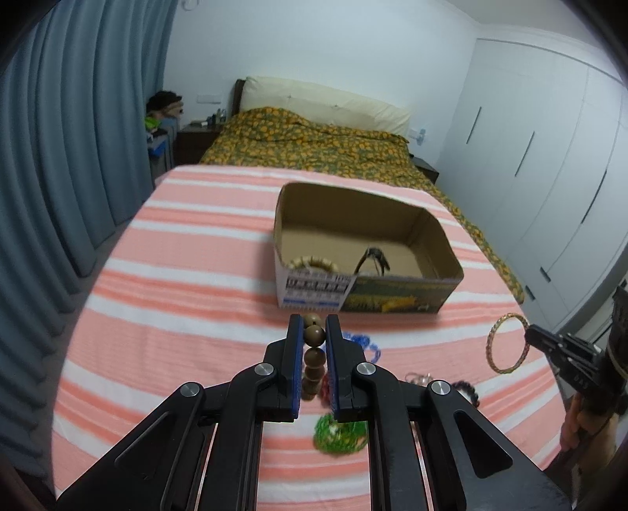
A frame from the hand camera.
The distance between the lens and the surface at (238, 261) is 14.6 inches.
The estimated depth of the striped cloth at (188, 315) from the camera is 11.1 inches.
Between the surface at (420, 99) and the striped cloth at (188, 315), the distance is 111.4 inches.
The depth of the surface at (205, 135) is 71.6 inches.
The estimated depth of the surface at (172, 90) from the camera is 65.2 inches.
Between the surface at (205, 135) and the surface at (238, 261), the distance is 79.1 inches.
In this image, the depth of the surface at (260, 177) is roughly 23.6 inches.
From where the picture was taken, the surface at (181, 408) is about 2.0 inches away.
